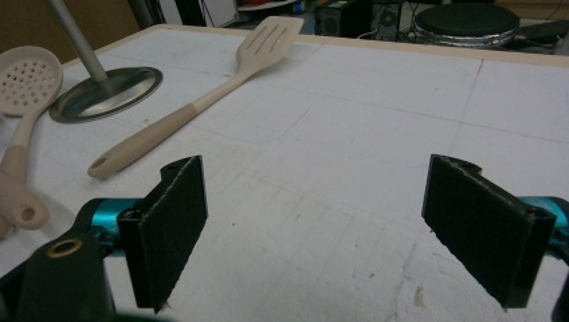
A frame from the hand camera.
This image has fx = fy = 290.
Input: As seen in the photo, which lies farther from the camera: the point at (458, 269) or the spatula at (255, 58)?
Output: spatula at (255, 58)
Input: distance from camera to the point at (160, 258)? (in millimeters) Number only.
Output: 69
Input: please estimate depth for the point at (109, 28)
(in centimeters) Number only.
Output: 162.7
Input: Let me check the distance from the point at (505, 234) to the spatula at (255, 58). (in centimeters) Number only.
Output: 34.0
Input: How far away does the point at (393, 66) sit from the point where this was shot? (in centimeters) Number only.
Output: 33.7
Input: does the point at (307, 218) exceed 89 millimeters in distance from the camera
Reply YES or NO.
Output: YES.
